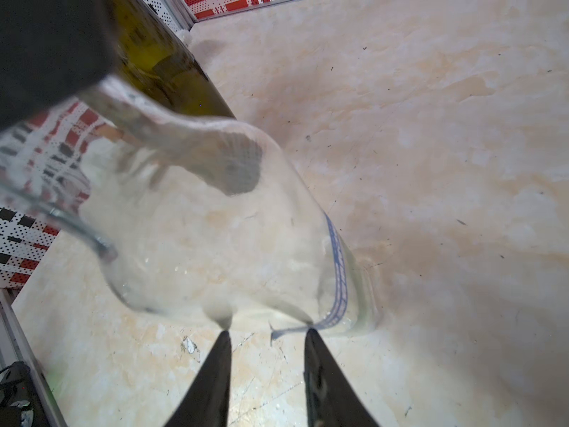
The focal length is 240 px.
To bring the tool in line with the bottle near (159, 67), nudge it left.
Ignoring sideways offset, the bottle near (159, 67) is ahead of the fingertips along the tool axis by 160 millimetres.
Measured in the wrist cam image, the bottle near (159, 67)'s vertical distance from the end effector's aim line is 98 millimetres up.
